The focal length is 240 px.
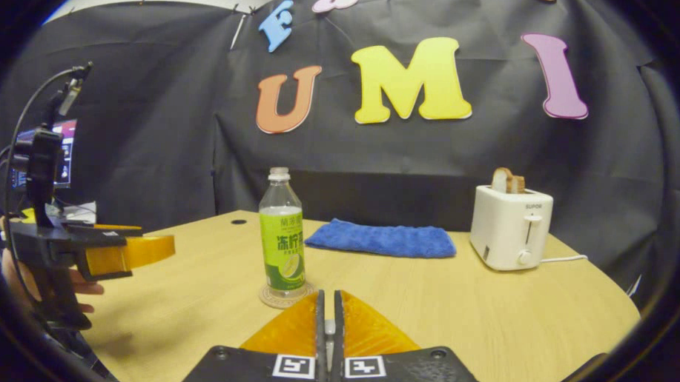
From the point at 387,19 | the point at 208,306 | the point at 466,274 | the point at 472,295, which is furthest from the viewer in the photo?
the point at 387,19

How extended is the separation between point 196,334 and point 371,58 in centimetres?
88.6

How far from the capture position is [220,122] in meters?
0.972

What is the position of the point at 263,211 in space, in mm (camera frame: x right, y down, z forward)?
(-99, 30, 295)

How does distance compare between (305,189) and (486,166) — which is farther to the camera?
(305,189)

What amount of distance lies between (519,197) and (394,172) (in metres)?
0.376

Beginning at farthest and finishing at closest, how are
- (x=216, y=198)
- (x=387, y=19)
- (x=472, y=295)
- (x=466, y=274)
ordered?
(x=216, y=198) > (x=387, y=19) > (x=466, y=274) > (x=472, y=295)

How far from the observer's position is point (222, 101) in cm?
97.9

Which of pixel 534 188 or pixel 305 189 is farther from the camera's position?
pixel 305 189

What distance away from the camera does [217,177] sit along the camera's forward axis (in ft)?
3.249

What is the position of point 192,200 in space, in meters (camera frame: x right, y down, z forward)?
(-0.676, 0.050, 0.929)

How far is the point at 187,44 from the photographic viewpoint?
817 mm

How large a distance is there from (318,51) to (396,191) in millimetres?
669

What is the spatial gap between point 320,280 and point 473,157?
0.504m

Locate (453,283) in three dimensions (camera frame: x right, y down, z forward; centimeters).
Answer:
(19.7, 18.1, 34.5)

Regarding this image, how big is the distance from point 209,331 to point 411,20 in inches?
39.78

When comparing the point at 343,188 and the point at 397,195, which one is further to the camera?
the point at 343,188

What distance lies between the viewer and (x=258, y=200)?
0.909m

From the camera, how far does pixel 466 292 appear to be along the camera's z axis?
30.9 cm

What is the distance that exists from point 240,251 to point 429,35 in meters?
0.880

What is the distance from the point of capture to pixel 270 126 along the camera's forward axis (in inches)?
34.10

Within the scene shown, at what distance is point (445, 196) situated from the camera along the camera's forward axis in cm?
60.1

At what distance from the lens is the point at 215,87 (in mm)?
979
